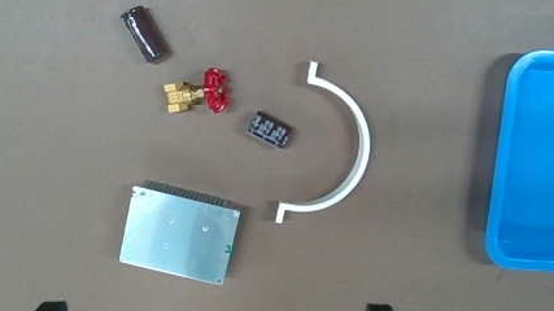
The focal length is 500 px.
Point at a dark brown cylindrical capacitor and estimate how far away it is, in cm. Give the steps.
Pixel: (138, 20)
Edge pixels: (131, 9), (160, 59)
Size in pixels = √((160 - 131)² + (59 - 9)²) = 58 px
True size ≈ 6.4 cm
Depth = focal length · true size / size in pixels = 500 · 6.4 / 58 = 55.2 cm
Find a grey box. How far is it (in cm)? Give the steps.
Pixel: (182, 230)
Edge pixels: (127, 219), (232, 244)
Size in pixels = √((232 - 127)² + (244 - 219)²) = 108 px
True size ≈ 12.8 cm
Depth = focal length · true size / size in pixels = 500 · 12.8 / 108 = 59.3 cm
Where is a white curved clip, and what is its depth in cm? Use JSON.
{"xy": [363, 154], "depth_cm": 59.4}
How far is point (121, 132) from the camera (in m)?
0.620
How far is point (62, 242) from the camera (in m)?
0.645
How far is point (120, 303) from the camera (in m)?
0.657
